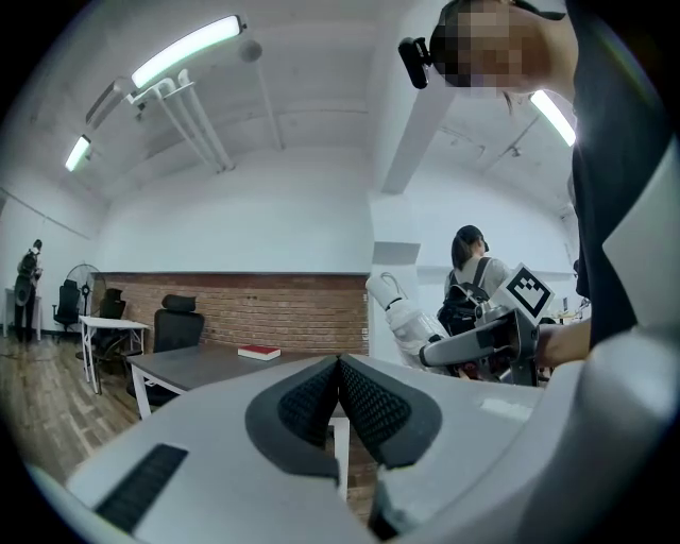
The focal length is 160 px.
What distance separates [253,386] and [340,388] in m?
0.062

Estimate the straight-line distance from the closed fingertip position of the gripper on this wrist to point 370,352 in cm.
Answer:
143.8

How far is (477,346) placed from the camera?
0.127m

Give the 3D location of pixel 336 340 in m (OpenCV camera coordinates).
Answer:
(-0.031, 0.632, 1.413)

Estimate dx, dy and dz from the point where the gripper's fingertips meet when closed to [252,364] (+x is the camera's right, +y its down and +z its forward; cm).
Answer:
(-55.2, 52.7, 73.7)

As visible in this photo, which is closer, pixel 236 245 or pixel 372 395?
pixel 372 395

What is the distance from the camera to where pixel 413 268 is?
4.586 feet

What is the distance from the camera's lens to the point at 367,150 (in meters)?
1.782

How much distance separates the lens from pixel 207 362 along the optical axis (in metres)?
0.731

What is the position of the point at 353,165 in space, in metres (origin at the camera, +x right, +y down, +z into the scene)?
(0.168, -1.320, 1.757)

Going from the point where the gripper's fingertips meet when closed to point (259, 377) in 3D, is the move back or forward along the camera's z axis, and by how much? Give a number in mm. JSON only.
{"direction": "back", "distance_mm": 38}

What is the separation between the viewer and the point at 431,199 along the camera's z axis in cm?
163.8

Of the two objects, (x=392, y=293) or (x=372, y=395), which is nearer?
(x=372, y=395)

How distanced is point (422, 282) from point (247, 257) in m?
1.752

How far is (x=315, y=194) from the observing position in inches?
63.71

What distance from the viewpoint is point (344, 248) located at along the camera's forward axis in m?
1.480

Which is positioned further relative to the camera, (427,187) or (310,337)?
(427,187)

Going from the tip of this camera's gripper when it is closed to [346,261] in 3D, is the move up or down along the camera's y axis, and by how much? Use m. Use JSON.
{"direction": "up", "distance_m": 0.147}

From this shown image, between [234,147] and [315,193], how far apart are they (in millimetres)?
1559

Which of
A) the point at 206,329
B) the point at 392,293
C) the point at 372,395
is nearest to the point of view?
the point at 372,395

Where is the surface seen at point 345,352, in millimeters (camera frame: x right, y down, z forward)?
(57, 741, 1391)

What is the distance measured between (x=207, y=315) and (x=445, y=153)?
3742 millimetres

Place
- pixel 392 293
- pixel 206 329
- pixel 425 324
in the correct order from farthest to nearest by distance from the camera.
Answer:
pixel 206 329, pixel 392 293, pixel 425 324

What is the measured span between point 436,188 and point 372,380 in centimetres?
228.6

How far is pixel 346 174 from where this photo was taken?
170.9cm

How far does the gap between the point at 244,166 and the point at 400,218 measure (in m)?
2.066

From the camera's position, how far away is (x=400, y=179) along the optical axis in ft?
4.156
